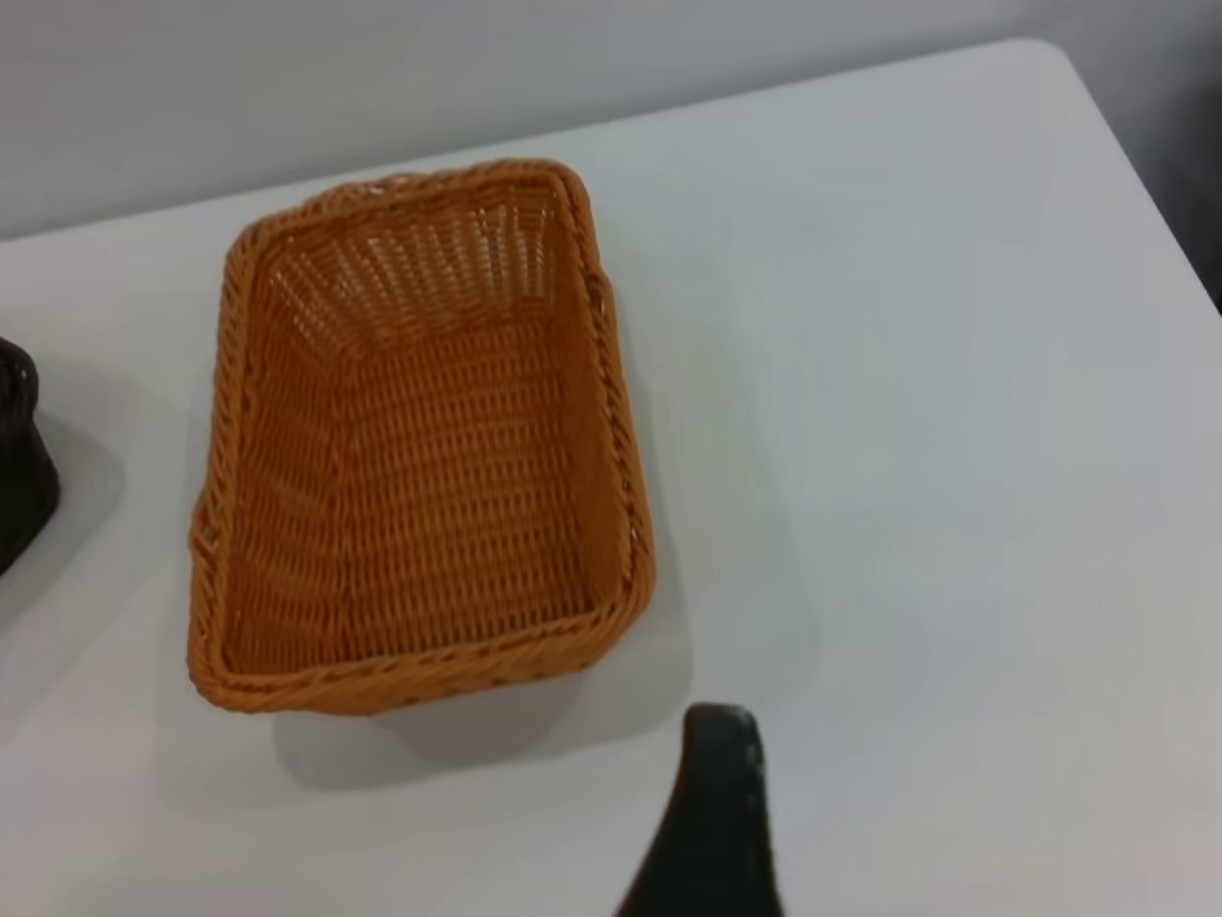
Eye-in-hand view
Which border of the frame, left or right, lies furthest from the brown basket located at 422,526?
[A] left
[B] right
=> [B] right
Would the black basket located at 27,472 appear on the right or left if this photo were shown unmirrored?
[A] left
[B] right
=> [A] left
